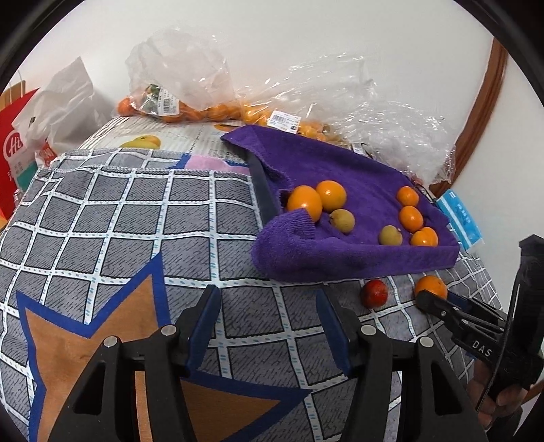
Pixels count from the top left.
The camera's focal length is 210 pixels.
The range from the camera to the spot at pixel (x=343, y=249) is 13.6 cm.
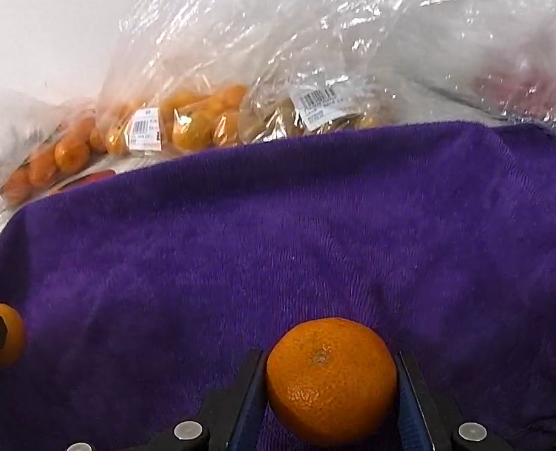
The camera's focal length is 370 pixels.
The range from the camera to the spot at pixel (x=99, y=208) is 23.1 cm.
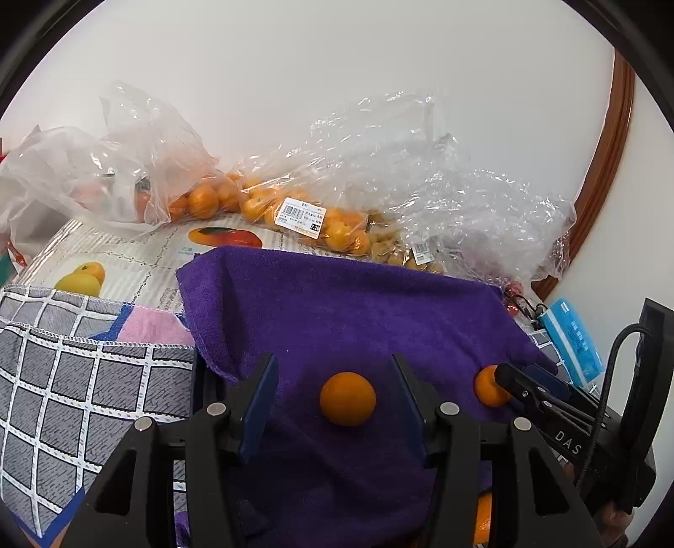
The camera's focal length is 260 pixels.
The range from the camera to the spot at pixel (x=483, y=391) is 18.9 cm.
